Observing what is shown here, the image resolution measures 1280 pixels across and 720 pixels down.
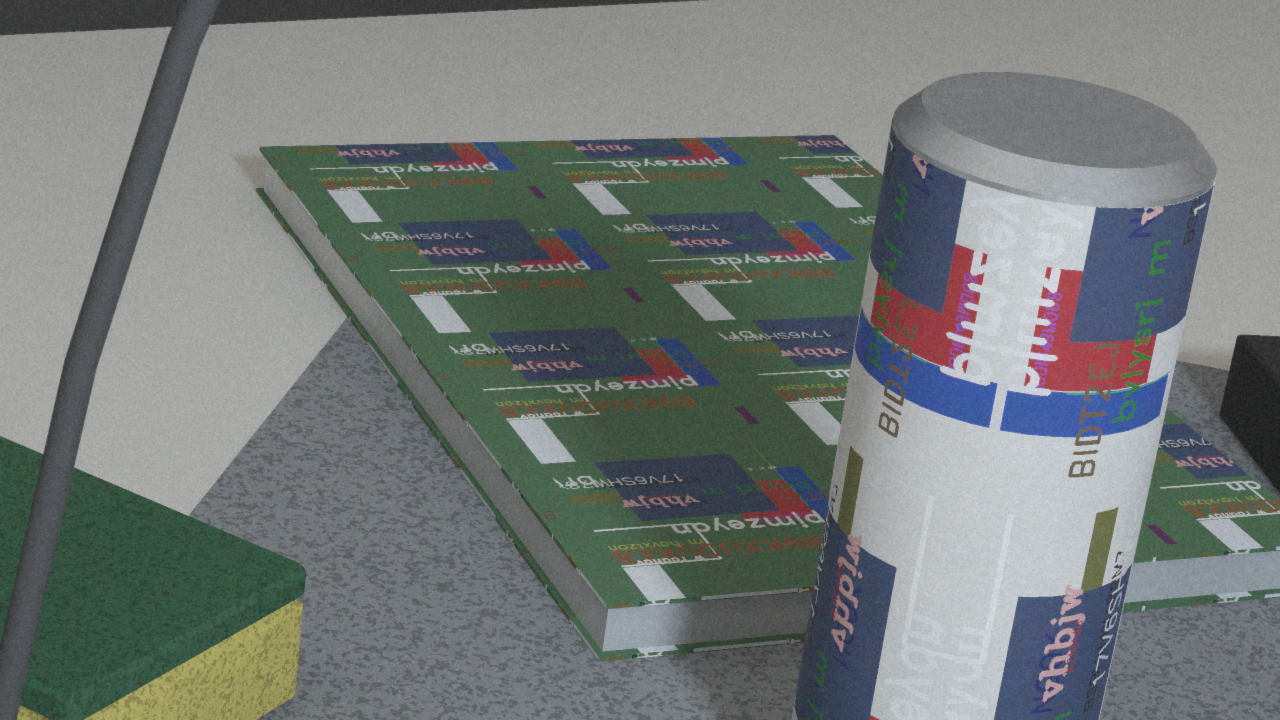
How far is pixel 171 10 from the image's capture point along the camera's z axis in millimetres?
996

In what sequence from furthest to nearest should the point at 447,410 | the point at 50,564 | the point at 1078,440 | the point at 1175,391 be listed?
the point at 1175,391
the point at 447,410
the point at 1078,440
the point at 50,564

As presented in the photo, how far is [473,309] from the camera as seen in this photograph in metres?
0.689

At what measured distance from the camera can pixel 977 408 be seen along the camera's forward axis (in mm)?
474

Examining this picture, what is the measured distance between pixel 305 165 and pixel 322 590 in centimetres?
20.3

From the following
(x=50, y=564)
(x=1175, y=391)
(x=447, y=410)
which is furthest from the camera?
(x=1175, y=391)

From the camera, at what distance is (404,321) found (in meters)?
0.678

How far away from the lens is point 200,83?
84.7cm

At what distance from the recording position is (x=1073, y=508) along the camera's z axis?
0.482m

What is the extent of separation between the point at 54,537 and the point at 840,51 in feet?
2.229

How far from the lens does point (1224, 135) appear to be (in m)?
0.921

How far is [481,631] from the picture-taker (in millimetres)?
577

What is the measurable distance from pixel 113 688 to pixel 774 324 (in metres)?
0.252

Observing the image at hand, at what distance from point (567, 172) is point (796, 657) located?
0.231 m

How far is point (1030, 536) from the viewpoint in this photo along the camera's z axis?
1.581ft

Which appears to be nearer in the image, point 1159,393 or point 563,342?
point 1159,393

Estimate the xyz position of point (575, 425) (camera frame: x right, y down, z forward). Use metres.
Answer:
(-0.014, 0.014, 0.638)

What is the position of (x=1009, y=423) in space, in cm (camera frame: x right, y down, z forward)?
(5.9, 1.0, 47.4)

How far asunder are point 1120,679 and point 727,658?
8.0cm

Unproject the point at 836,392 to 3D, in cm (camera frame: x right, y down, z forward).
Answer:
(4.4, 0.7, 67.2)

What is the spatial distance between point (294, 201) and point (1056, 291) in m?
0.324

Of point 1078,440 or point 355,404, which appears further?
point 355,404

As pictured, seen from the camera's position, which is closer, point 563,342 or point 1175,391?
point 563,342
